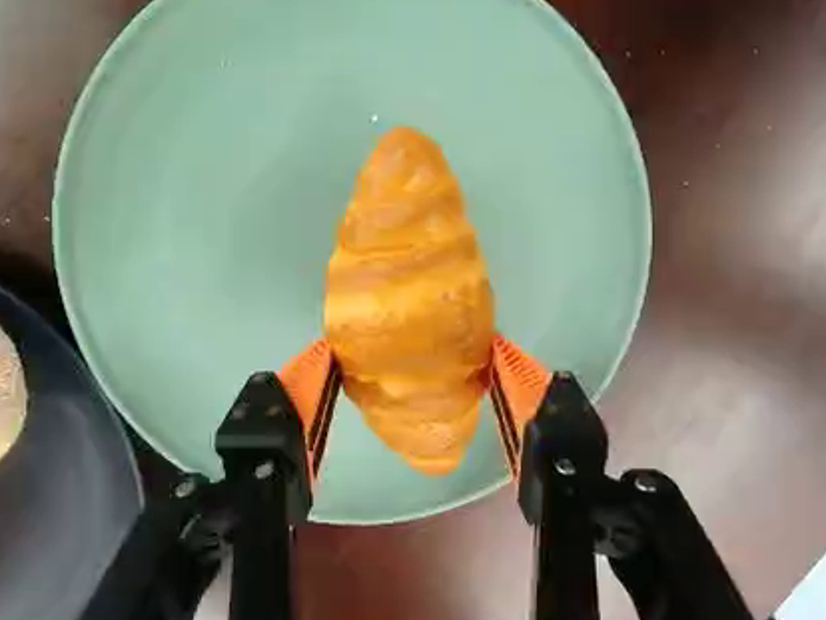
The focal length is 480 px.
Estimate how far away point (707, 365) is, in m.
0.236
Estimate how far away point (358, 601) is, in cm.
25.2
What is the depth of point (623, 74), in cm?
21.2
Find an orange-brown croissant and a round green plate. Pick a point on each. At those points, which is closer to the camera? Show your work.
Orange-brown croissant: pixel (408, 317), depth ≈ 16.0 cm
Round green plate: pixel (226, 124), depth ≈ 19.6 cm
Compare the depths: 16.0 < 19.6
Answer: orange-brown croissant
